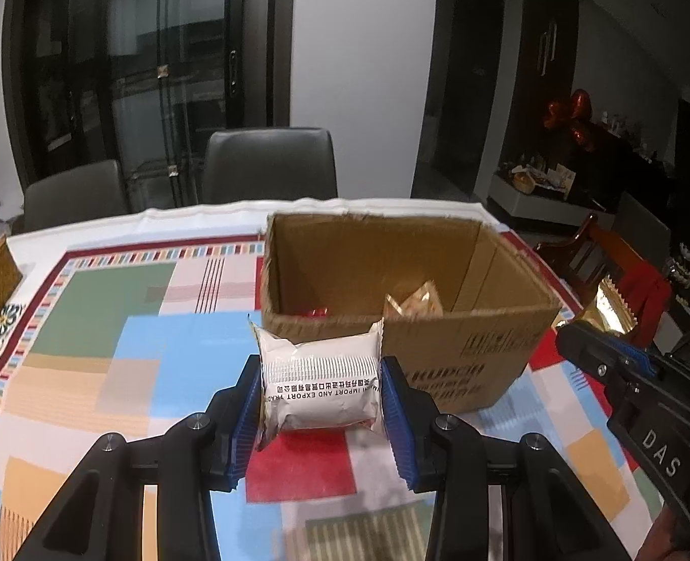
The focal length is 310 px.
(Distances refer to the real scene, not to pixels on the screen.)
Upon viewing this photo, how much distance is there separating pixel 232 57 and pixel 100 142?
33.05 inches

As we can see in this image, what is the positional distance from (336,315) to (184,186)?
1.38 m

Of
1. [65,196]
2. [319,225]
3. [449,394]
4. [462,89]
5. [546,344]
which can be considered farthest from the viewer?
[462,89]

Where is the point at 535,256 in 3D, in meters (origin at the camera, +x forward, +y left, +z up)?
(0.566, -0.403, 0.052)

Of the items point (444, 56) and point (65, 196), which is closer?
point (65, 196)

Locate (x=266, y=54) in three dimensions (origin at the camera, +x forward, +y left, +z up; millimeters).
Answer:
(1018, 307, 951)

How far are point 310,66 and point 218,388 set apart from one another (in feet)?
4.01

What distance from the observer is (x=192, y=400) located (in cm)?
27.4

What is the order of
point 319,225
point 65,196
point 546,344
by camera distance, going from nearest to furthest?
point 319,225
point 546,344
point 65,196

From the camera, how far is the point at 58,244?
18.46 inches

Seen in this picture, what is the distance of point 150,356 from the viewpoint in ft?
1.00

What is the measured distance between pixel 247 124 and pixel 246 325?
119.4cm

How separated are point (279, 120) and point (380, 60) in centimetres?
50.5

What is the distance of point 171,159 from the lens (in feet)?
4.13

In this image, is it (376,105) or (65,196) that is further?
(376,105)

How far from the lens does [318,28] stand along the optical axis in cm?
92.6

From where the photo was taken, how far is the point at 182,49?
0.94 m

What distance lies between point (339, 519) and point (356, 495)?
0.088ft

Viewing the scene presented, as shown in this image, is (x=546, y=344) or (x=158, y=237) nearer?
(x=546, y=344)

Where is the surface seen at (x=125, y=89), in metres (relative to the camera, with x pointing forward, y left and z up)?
(0.966, 0.994, 0.905)

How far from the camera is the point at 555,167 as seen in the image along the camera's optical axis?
2.15 metres

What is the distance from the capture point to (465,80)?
2.51 metres

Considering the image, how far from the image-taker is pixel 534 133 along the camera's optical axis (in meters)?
2.05
